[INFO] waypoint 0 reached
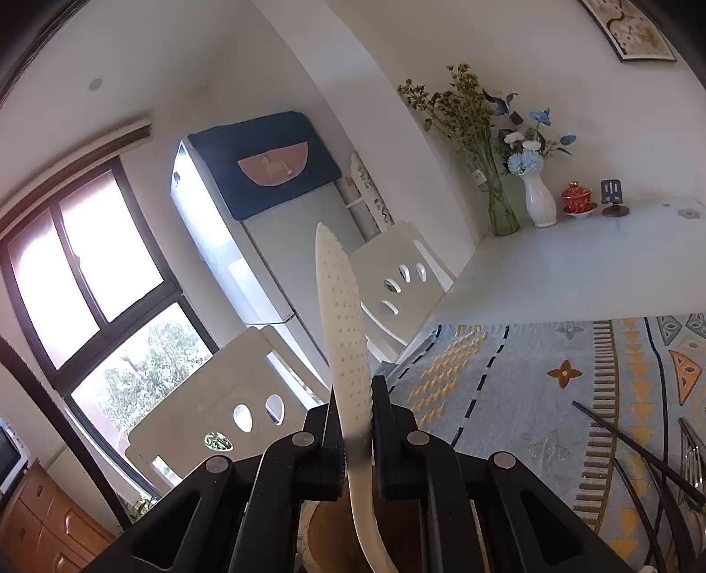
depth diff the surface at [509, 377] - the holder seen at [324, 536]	16.3 cm
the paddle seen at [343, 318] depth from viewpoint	8.7 cm
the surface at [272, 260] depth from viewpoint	94.7 cm
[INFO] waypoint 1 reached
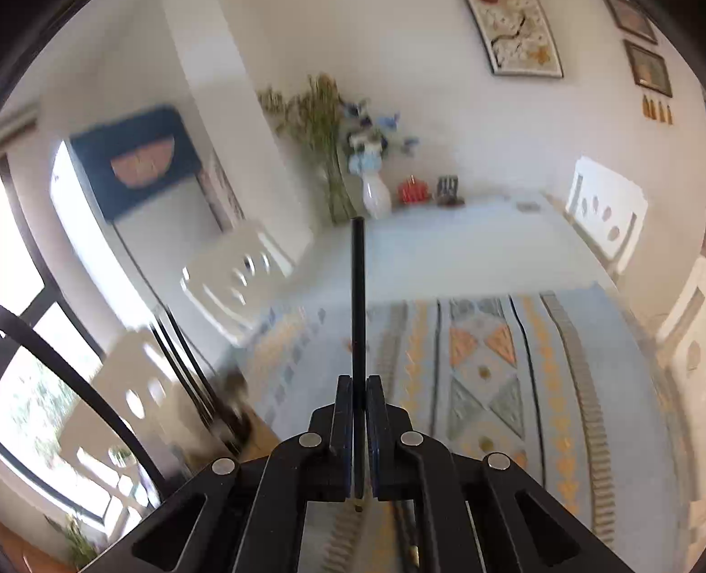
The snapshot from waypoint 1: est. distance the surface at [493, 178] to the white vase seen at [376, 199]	40.9 cm
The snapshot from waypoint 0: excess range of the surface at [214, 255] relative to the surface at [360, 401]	100.5 cm
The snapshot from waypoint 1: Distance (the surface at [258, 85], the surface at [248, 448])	91.9 cm
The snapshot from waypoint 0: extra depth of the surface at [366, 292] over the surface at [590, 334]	34.5 cm
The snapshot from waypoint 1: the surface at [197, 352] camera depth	102.8 cm
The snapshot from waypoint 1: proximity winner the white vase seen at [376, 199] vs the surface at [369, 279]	the surface at [369, 279]
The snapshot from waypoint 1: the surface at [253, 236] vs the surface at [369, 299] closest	the surface at [369, 299]
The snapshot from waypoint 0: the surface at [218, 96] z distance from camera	127.9 cm
